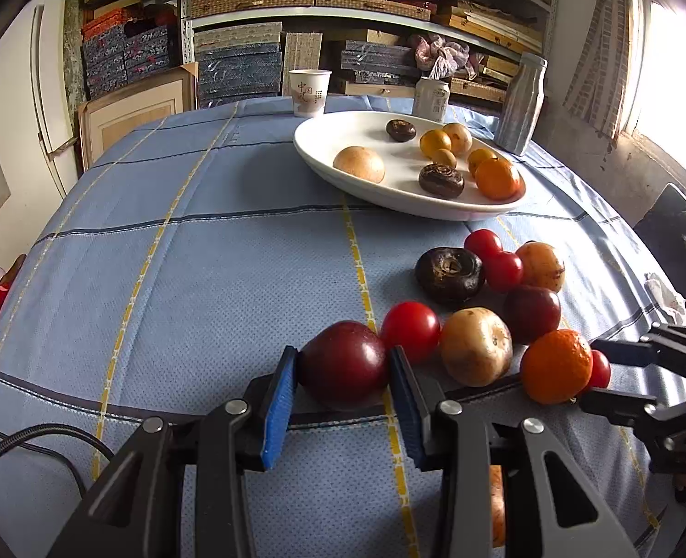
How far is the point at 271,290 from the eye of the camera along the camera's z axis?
169 millimetres

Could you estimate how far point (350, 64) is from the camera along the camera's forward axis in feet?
3.32

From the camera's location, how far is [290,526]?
0.273ft

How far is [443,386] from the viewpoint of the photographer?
0.439 feet

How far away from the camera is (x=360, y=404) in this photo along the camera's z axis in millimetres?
108

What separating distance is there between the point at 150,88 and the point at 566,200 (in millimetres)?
1433

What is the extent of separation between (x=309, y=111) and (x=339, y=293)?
0.39 m

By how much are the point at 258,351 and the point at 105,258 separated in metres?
0.17

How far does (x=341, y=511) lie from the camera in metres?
0.09

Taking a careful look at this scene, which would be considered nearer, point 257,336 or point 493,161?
point 257,336

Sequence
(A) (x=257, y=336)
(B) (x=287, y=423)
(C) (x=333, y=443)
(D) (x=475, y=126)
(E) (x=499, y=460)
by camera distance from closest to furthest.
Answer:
(E) (x=499, y=460)
(B) (x=287, y=423)
(C) (x=333, y=443)
(A) (x=257, y=336)
(D) (x=475, y=126)

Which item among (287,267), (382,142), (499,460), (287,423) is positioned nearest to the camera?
(499,460)

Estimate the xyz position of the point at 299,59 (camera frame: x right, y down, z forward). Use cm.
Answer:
(-19.3, -99.4, 98.1)

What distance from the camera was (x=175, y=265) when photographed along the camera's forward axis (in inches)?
6.92

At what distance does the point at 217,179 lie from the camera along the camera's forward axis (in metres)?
0.26

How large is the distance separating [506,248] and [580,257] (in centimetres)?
11.4

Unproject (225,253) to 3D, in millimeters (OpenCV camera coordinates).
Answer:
(-83, -18, 188)

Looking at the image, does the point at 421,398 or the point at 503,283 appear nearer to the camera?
the point at 421,398

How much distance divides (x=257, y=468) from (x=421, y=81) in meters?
0.57

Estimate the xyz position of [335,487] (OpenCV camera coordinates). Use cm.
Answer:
(-0.3, 9.0, 9.8)

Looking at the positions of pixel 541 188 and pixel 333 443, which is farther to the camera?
pixel 541 188

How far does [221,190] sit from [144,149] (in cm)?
24.6

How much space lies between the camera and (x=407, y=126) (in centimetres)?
33.3
